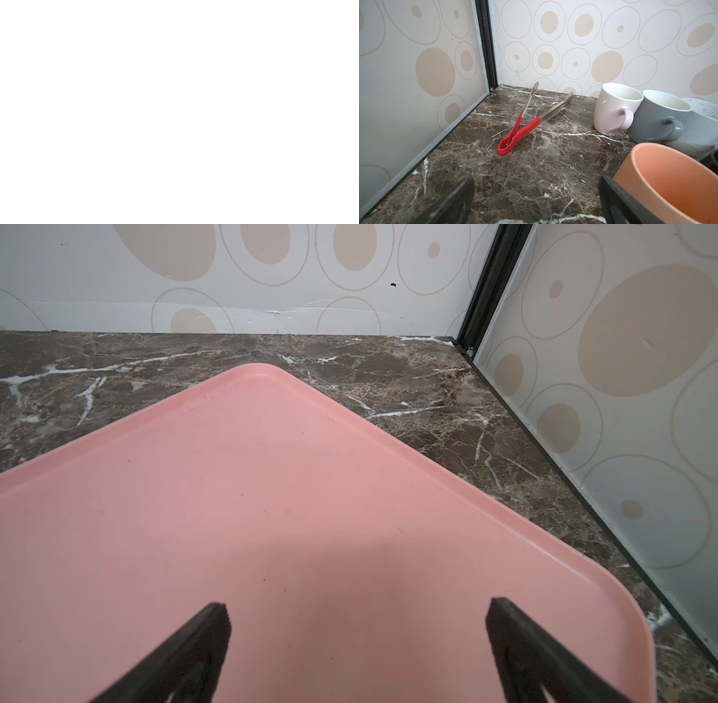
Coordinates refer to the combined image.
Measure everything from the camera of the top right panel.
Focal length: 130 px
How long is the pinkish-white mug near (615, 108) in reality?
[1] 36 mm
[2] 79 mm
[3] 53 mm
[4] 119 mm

[4]

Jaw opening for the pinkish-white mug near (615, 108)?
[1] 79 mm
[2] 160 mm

[1]

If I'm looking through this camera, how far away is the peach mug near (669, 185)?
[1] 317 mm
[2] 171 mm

[2]

